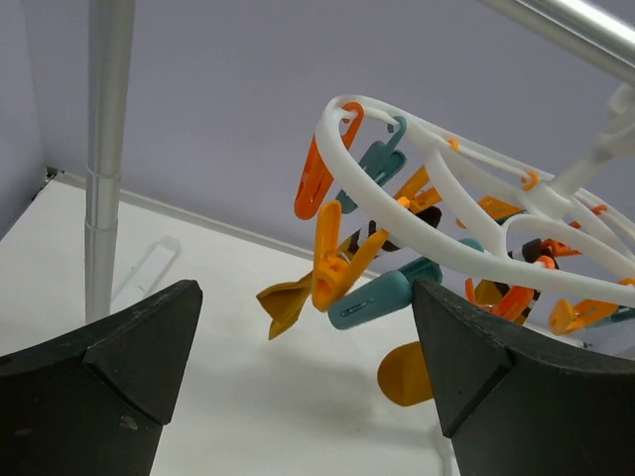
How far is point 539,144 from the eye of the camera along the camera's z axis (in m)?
0.539

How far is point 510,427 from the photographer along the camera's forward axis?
76 millimetres

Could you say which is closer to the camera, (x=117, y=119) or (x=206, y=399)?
(x=117, y=119)

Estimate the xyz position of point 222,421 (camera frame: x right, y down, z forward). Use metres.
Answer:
(-0.122, 0.222, 0.481)

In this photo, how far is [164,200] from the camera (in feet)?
2.184

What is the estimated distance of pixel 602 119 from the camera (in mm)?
503

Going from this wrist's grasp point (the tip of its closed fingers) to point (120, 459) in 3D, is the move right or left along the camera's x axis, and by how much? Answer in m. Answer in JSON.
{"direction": "left", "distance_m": 0.042}

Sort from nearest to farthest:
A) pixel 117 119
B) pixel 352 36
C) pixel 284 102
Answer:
pixel 117 119
pixel 352 36
pixel 284 102

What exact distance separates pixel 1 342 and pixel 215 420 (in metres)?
0.261

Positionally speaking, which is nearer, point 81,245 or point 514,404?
point 514,404

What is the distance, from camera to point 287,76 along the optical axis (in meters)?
0.497

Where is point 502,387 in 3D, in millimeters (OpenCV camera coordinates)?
(37, 29, 79)

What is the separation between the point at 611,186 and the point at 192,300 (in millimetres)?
661

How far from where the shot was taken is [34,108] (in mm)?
540

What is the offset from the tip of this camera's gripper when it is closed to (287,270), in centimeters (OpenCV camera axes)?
(-5.2, 3.0, 52.5)

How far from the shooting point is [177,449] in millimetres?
443

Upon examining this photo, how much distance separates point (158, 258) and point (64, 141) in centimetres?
23.5

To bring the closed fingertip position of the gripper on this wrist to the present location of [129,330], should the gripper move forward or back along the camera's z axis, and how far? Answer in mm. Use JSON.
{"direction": "back", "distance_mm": 53}

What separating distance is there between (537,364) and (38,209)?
26.20 inches

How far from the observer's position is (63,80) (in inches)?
20.40

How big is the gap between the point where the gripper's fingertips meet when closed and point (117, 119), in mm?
169

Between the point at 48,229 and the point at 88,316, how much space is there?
22.8 centimetres

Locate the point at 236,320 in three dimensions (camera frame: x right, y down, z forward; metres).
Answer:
(-0.124, 0.114, 0.575)

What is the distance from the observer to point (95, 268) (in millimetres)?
335

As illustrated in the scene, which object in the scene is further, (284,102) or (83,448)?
(284,102)

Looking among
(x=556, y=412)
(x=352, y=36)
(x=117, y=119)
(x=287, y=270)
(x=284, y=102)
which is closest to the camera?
(x=556, y=412)

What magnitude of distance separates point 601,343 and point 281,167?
2.779 ft
